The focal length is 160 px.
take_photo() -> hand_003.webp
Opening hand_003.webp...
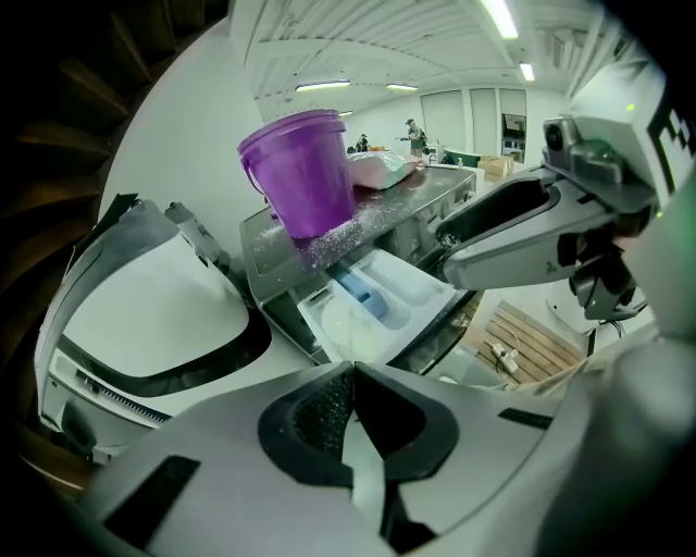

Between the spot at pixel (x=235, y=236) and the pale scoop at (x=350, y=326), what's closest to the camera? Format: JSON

{"value": "pale scoop at (x=350, y=326)"}

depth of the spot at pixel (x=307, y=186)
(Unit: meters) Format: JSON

{"value_m": 0.201}

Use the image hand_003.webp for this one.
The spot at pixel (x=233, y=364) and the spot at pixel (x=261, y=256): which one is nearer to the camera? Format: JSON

{"value": "spot at pixel (x=261, y=256)"}

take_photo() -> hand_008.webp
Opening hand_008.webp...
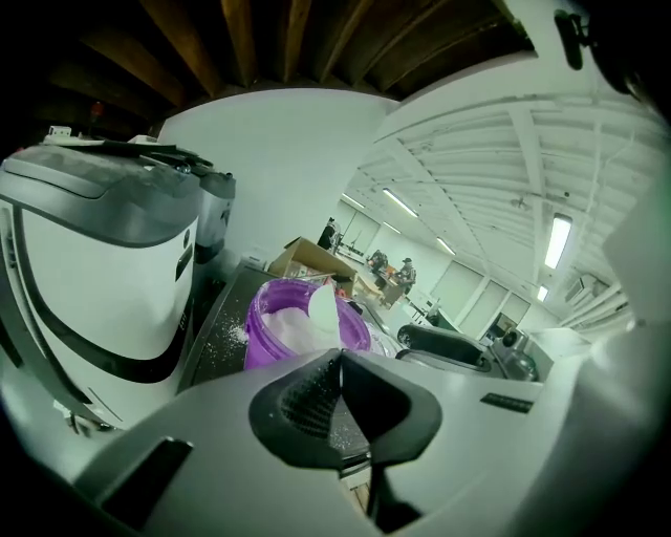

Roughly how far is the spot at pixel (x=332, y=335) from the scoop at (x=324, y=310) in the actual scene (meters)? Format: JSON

{"value_m": 0.023}

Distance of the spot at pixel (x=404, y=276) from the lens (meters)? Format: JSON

{"value_m": 4.445}

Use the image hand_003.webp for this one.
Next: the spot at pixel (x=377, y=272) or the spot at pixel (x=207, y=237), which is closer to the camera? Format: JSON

{"value": "spot at pixel (x=377, y=272)"}

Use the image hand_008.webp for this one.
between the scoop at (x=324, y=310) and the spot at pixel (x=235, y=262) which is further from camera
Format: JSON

{"value": "spot at pixel (x=235, y=262)"}

